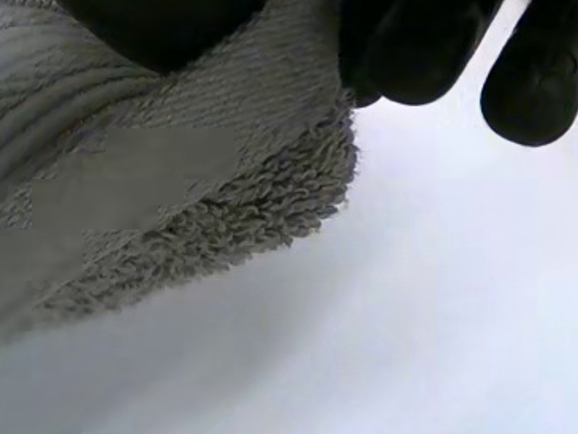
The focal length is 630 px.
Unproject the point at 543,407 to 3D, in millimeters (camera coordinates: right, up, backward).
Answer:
(182, -136, -449)

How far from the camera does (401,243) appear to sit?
0.448 meters

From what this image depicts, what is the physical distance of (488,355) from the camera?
1.460 ft

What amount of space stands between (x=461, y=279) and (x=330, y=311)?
0.110m

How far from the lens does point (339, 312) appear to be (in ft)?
1.366

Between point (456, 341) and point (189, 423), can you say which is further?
point (456, 341)

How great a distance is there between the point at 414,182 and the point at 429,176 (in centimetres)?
1.6

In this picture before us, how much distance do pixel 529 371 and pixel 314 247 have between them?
0.185 metres

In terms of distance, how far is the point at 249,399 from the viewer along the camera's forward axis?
377mm

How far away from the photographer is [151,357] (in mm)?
363

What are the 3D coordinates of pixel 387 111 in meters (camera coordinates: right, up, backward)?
(0.075, 0.080, -0.468)

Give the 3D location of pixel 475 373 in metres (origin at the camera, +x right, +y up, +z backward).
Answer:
(0.130, -0.107, -0.437)

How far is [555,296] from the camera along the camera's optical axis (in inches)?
19.10

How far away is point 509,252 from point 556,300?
0.174ft

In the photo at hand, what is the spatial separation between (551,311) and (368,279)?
0.523 feet

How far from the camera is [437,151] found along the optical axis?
482 mm

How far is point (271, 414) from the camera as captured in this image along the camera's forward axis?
1.244ft

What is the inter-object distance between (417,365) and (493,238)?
0.123m

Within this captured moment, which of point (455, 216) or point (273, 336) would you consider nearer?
point (273, 336)

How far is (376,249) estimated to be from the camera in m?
0.438

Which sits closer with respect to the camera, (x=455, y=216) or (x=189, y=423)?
(x=189, y=423)
